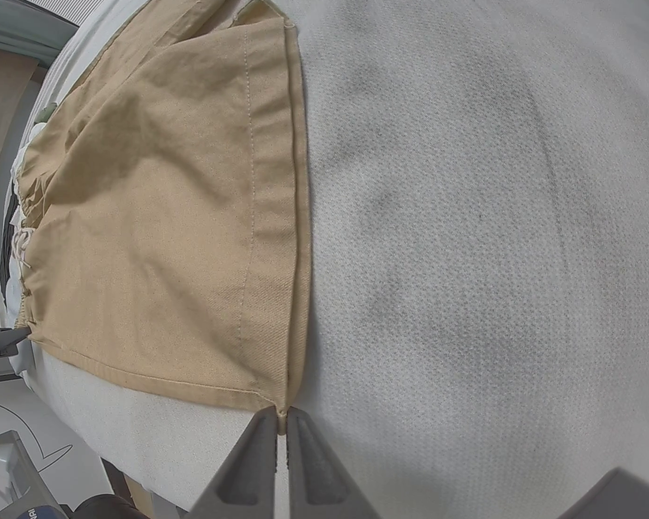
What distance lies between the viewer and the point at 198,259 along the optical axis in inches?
3.94

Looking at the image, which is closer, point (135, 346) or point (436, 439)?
point (436, 439)

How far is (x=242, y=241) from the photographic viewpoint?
0.316 feet

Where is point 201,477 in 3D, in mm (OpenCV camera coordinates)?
(-71, 135, 102)

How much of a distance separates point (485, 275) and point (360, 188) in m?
0.053

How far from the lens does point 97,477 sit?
547mm

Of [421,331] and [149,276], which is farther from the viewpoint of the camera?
[149,276]

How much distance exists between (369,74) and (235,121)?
61mm

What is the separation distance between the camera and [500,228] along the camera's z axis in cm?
7.5

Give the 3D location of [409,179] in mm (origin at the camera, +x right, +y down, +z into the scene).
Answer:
(31, -28, 85)

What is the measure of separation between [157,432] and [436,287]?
0.187 metres

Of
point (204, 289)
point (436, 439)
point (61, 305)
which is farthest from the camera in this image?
point (61, 305)

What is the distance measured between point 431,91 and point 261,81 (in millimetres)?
70

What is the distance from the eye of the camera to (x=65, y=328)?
0.143m

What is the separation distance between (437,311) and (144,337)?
14.6cm

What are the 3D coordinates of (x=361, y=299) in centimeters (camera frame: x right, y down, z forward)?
(1.4, 1.4, 8.7)

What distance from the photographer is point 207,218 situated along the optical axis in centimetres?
10.2

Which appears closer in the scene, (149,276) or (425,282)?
(425,282)

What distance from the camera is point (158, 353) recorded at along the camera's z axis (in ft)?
0.347

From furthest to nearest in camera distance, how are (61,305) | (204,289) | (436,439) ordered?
1. (61,305)
2. (204,289)
3. (436,439)

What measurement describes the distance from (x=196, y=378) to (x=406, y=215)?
0.116 meters

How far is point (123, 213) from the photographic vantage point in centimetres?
12.2

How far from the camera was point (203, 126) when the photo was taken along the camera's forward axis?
0.101 m
